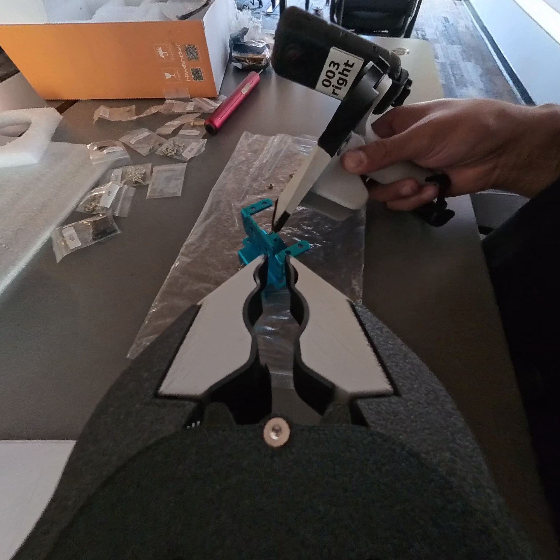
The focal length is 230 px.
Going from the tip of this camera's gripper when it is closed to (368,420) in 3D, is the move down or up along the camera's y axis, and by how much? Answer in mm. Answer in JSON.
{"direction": "down", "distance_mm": 49}

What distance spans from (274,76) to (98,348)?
500mm

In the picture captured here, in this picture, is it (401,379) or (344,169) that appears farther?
(344,169)

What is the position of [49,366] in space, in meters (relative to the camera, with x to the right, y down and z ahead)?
(-0.174, 0.066, 0.177)

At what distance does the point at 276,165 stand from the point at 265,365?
0.241 metres

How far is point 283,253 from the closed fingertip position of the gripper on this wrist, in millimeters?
8

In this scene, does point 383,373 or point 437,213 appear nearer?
point 383,373

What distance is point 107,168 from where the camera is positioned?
0.292 m

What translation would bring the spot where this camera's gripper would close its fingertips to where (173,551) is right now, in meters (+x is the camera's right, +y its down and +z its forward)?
(-0.017, 0.057, -0.116)

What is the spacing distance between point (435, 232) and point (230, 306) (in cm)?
24.1

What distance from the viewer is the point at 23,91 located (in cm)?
39.8

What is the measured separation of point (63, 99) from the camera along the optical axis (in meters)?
0.380

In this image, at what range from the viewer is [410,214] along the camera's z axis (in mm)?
255

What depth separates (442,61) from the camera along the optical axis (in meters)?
2.342

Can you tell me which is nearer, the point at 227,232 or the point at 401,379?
the point at 401,379

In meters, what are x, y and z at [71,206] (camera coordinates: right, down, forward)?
(-0.228, -0.081, 0.257)

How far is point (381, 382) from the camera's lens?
6.6 centimetres

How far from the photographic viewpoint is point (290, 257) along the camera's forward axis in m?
0.133

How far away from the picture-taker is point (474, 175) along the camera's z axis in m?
0.204

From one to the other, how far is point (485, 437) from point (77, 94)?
64.5 cm

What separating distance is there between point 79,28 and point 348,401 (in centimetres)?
52.0

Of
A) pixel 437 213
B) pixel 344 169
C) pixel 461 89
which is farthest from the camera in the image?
pixel 461 89

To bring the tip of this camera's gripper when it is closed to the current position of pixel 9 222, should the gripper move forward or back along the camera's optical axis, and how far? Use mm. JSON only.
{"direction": "forward", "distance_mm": 91}

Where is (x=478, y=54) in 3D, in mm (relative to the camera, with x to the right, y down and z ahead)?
(2043, -2316, 2418)

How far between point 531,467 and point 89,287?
35.2cm

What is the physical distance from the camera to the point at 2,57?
2355 mm

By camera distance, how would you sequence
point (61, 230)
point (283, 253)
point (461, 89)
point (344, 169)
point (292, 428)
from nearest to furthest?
point (292, 428)
point (283, 253)
point (344, 169)
point (61, 230)
point (461, 89)
